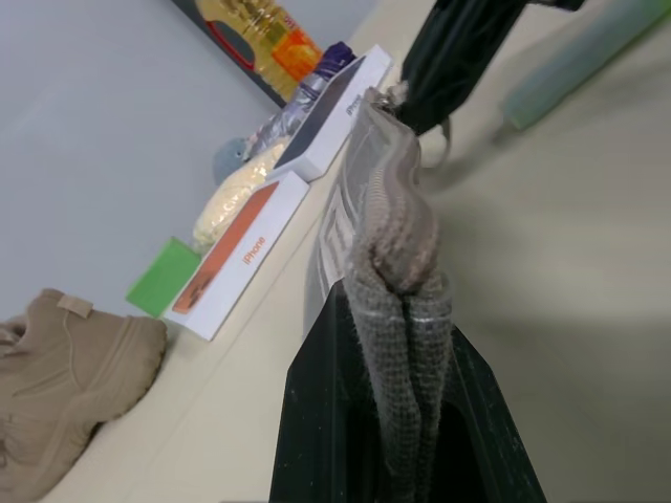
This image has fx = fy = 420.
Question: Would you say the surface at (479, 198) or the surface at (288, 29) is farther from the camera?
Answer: the surface at (288, 29)

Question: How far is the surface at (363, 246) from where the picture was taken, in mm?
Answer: 63 millimeters

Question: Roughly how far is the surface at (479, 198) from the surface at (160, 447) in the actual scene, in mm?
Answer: 265 millimeters

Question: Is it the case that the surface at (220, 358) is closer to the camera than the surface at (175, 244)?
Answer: yes

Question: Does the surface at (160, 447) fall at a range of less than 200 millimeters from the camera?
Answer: no

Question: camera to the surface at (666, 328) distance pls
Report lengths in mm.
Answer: 97 millimeters

